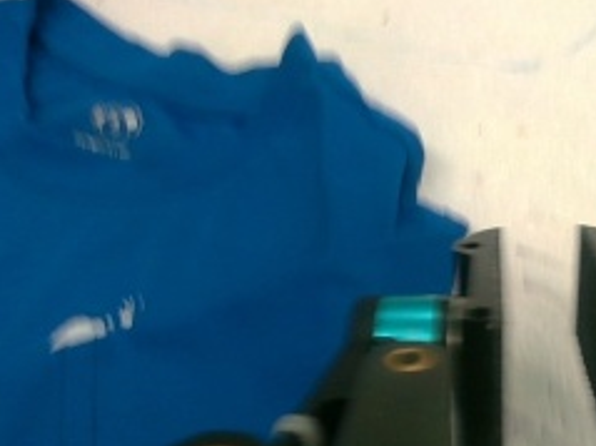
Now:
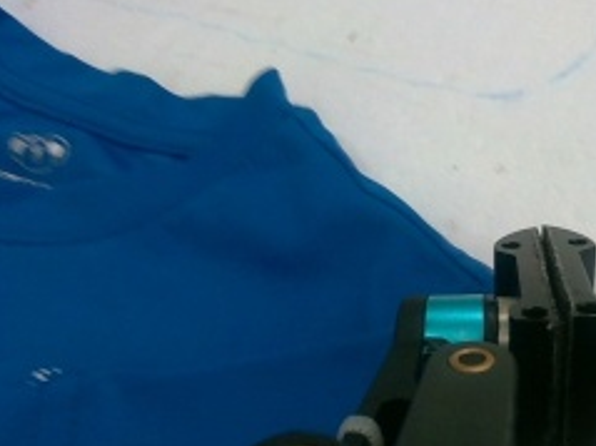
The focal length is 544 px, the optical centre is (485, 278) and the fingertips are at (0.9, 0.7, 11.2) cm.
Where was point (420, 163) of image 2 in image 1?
[449, 126]
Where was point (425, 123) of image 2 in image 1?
[453, 92]
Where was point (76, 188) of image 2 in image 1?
[146, 159]
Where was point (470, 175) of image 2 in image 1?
[493, 136]
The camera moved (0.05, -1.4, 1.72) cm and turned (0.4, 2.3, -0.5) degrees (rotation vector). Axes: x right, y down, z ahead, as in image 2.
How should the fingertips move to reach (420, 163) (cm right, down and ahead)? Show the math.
Match in image 1: (449, 126)
Lens distortion: small
Without the rotation = (449, 126) rotated by (-0.4, -2.3, 0.5) degrees = (428, 129)
Parallax in y = 129 - 163 = -34 px
Pixels from centre = 129 - 278 = -149 px
Depth = (focal length * move down - pixels from centre * move ahead) / parallax = (544 * (-1.4) - (-149) * 1.72) / (-34) = (-761.6 - (-256.28)) / (-34) = -505.32 / (-34) = 14.9 cm
Right of the camera = (x - centre x) * depth / focal length = (420 - 485) * 14.9 / 544 = -1.8 cm
Down from the camera = (y - centre y) * depth / focal length = (163 - 278) * 14.9 / 544 = -3.1 cm
From the fingertips = (right, down, depth) - fingertips = (-1.8, -3.1, 14.9) - (0.9, 0.7, 11.2) = (-2.7, -3.8, 3.7) cm
If I closed now, would that point be between the fingertips? no
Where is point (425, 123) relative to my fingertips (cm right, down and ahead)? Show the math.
Match in image 1: (453, 92)
Lens distortion: small
Without the rotation = (453, 92) rotated by (-0.4, -2.3, 0.5) degrees = (433, 95)
Parallax in y = 95 - 123 = -28 px
Pixels from centre = 95 - 278 = -183 px
Depth = (focal length * move down - pixels from centre * move ahead) / parallax = (544 * (-1.4) - (-183) * 1.72) / (-28) = (-761.6 - (-314.76)) / (-28) = -446.84 / (-28) = 16.0 cm
Right of the camera = (x - centre x) * depth / focal length = (425 - 485) * 16.0 / 544 = -1.8 cm
Down from the camera = (y - centre y) * depth / focal length = (123 - 278) * 16.0 / 544 = -4.6 cm
From the fingertips = (right, down, depth) - fingertips = (-1.8, -4.6, 16.0) - (0.9, 0.7, 11.2) = (-2.7, -5.3, 4.8) cm
If I closed now, would that point be between the fingertips? no
